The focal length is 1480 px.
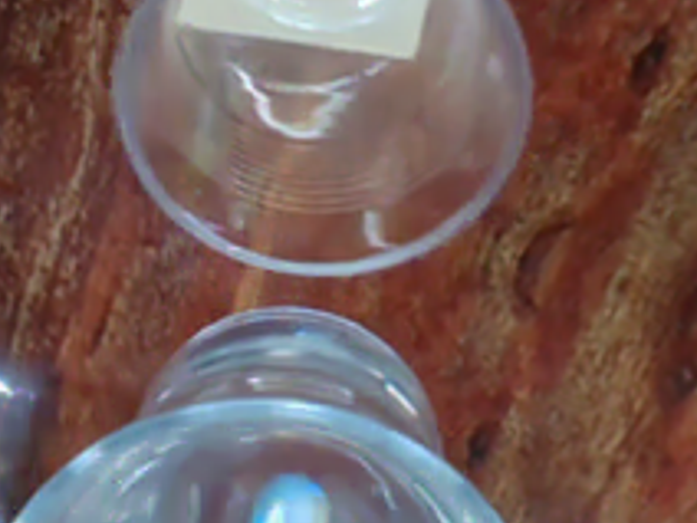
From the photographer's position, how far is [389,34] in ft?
1.191

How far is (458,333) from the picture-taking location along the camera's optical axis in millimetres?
487

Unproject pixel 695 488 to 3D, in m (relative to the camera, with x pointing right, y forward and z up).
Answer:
(0.119, 0.522, -0.078)

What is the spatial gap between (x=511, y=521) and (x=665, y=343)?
0.090m

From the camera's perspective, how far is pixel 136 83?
275 millimetres

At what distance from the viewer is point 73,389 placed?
0.499 meters

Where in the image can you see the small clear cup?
[320, 113]

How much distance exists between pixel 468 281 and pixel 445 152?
18.1cm

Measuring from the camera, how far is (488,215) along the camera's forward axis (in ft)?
1.518

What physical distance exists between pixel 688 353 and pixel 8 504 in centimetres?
24.1

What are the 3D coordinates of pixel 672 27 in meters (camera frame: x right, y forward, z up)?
(0.092, 0.428, 0.067)

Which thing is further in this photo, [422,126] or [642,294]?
[642,294]

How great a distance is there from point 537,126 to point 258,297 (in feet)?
0.344

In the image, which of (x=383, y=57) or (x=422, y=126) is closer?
(x=422, y=126)

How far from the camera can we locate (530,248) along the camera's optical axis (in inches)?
18.47

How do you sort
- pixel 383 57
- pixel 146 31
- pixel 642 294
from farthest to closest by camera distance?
1. pixel 642 294
2. pixel 383 57
3. pixel 146 31

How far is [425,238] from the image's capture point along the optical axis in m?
0.285

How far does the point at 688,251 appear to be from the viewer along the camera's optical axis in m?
0.470
